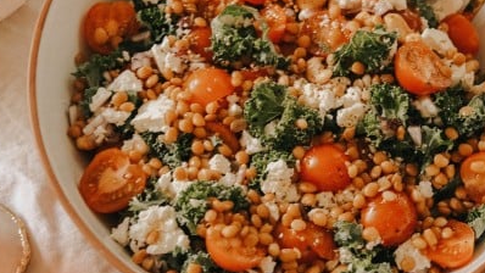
**Question:** Would you mind estimating how wide the crumbled feta cheese at (x=157, y=227) is in inches? Roughly is fine.
**Answer:** 1 inch

**Question:** What's the z-distance of the halved cherry tomato at (x=111, y=180) from the camera in inches? Roughly is fine.
**Answer:** 27 inches

**Question:** For a two-finger grasp, how wide is the halved cherry tomato at (x=111, y=180) in inches? Roughly is fine.
**Answer:** 1 inch

**Question:** How far away does the crumbled feta cheese at (x=157, y=227) sit from the point where this was shot in inches? Roughly is fine.
**Answer:** 27 inches

